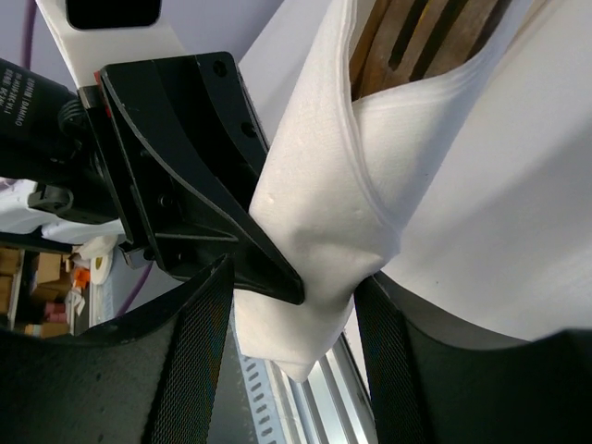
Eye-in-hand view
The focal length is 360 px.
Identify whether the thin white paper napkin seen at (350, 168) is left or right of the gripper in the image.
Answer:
right
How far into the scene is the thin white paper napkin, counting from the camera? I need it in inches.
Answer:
~3.8 inches
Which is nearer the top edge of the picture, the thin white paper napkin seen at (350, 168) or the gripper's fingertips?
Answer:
the thin white paper napkin seen at (350, 168)
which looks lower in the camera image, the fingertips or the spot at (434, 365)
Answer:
the spot at (434, 365)
